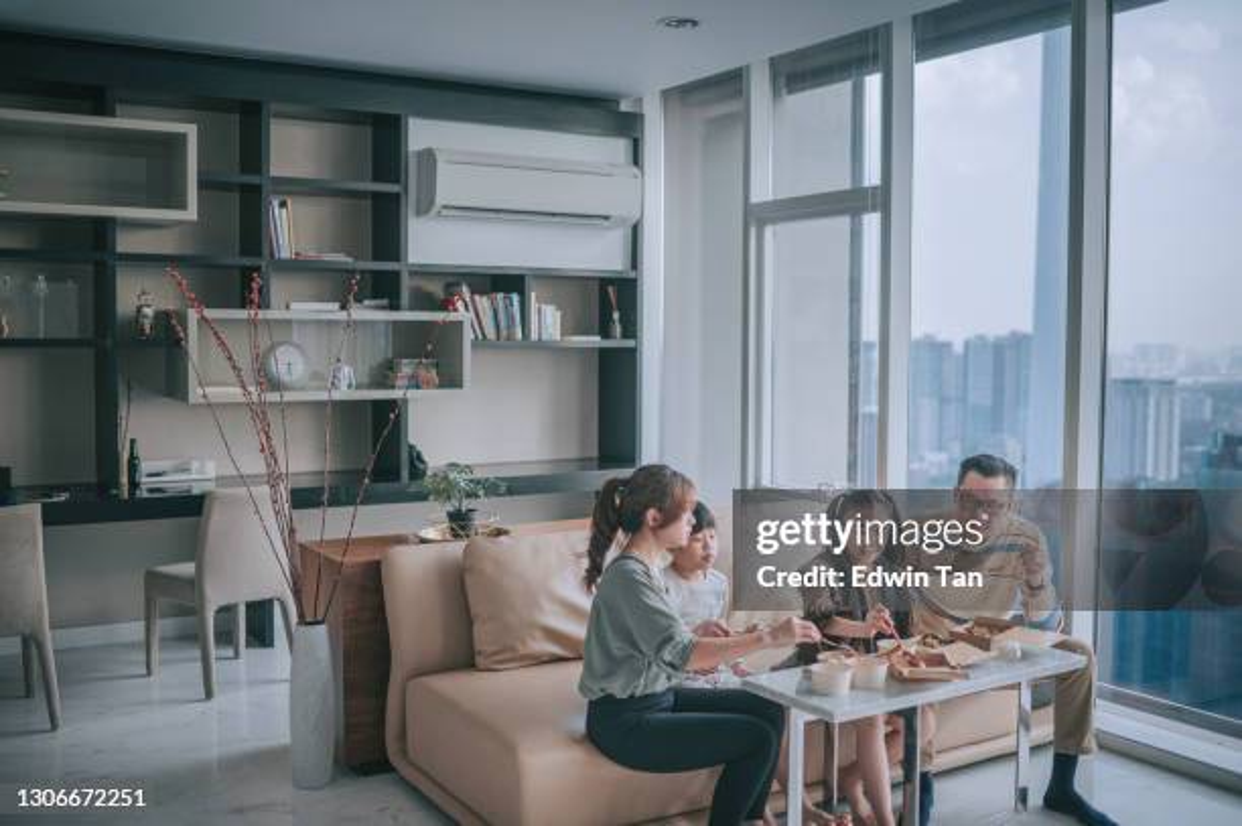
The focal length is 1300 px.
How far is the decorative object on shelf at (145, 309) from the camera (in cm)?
530.9
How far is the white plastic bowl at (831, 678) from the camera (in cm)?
281.2
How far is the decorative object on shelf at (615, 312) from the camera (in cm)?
638.7
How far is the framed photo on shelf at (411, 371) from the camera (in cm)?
575.0
